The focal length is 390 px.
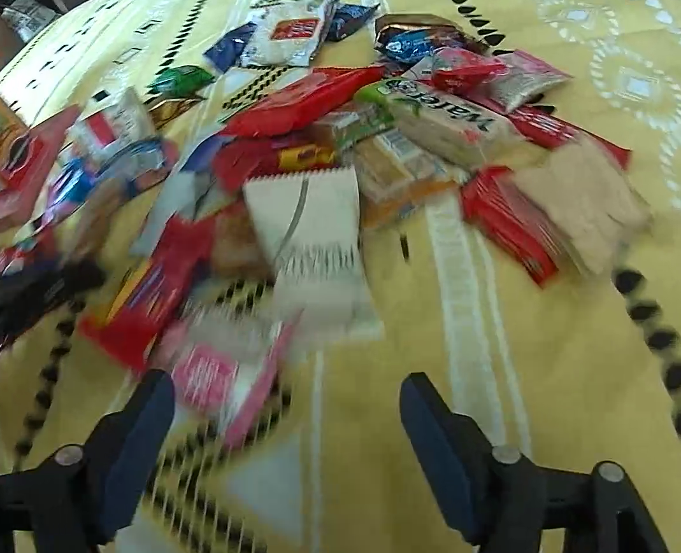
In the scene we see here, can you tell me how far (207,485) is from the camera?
13.3 centimetres

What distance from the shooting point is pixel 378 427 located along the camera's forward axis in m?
0.141

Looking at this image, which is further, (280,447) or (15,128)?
(15,128)

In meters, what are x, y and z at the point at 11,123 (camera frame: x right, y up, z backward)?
(-0.345, 0.168, -0.284)

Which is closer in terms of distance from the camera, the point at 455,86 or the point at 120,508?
the point at 120,508

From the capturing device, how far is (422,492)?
0.122m

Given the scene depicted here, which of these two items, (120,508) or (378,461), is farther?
(378,461)

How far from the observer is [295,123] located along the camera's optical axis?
0.204 m

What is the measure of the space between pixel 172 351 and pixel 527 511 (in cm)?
15.7

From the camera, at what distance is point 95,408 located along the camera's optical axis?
16.7 cm

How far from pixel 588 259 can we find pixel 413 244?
8.5 centimetres

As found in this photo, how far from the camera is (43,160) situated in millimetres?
315

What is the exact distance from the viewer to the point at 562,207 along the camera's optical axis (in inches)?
6.32

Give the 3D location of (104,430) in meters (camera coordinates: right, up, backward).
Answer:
(-0.053, -0.036, -0.073)

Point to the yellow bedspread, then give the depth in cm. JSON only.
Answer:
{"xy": [576, 362], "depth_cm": 13.5}

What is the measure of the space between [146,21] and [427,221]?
1.988 feet

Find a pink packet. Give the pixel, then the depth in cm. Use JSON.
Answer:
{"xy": [225, 375], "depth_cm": 15.2}

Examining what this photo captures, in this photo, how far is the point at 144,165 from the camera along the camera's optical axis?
248 mm

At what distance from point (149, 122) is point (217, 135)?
3.88 inches
